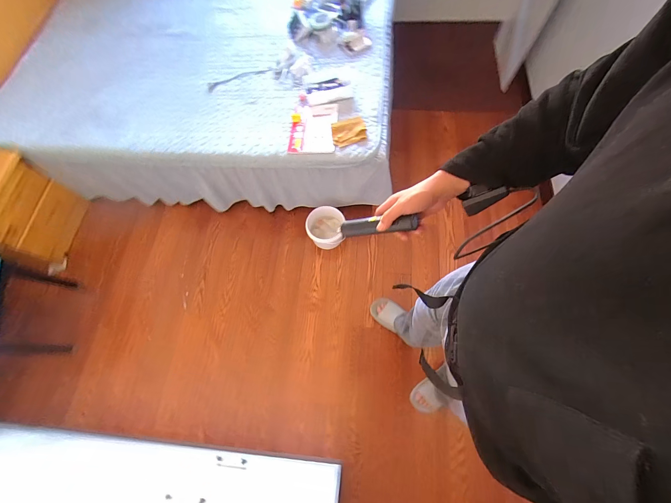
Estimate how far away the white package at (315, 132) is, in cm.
132.4
